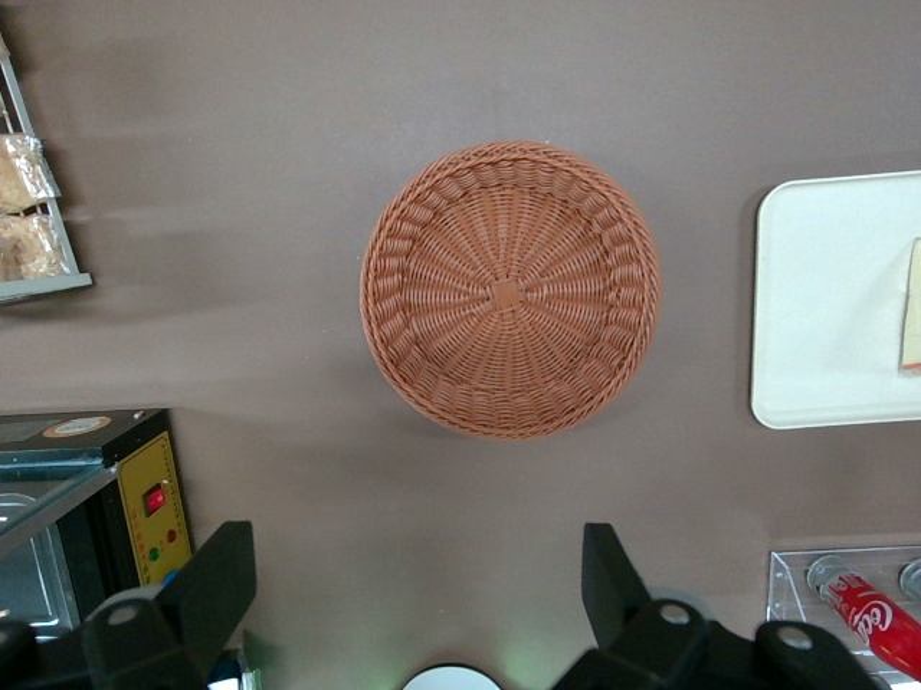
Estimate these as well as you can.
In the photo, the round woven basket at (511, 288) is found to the right of the gripper.
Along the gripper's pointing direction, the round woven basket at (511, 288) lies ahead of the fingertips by 0.43 meters.
